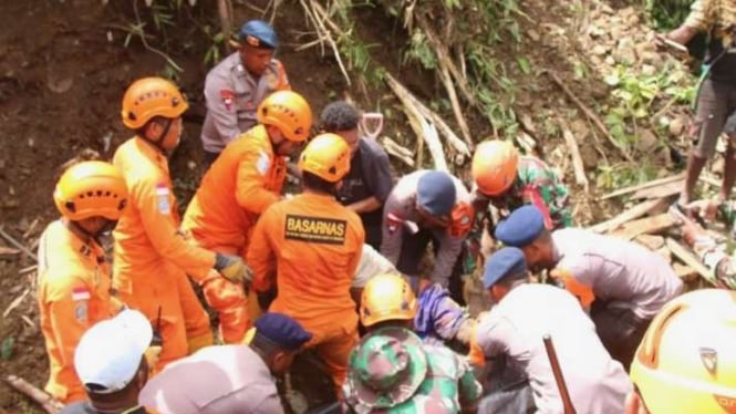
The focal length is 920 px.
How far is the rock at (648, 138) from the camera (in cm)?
855.5
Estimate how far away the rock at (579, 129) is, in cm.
848.4
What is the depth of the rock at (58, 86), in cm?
671.5
